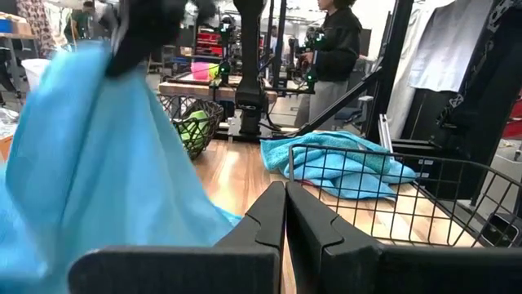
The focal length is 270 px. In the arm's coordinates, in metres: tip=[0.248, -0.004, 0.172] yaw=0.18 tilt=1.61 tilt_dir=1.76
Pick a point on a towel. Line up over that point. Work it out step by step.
Towel: pixel (352, 175)
Where the gripper would land: below the image
Gap right in the image ≈ 0.178 m
Gap up in the image ≈ 0.386 m
Image right, in the arm's axes = (cos(yaw), sin(yaw)) = (cos(0.18), sin(0.18)) = (0.984, 0.179)
Image up, in the arm's axes = (-sin(yaw), cos(yaw)) = (-0.179, 0.984)
Move = gap right * image right + gap up * image up = 0.178 * (0.984, 0.179) + 0.386 * (-0.179, 0.984) = (0.106, 0.412) m
New position = tip + move = (0.248, -0.004) + (0.106, 0.412) = (0.354, 0.408) m
Distance to move = sqrt(0.106^2 + 0.412^2) = 0.425 m
Already lined up (within 0.02 m)? 0.425 >= 0.02, so no
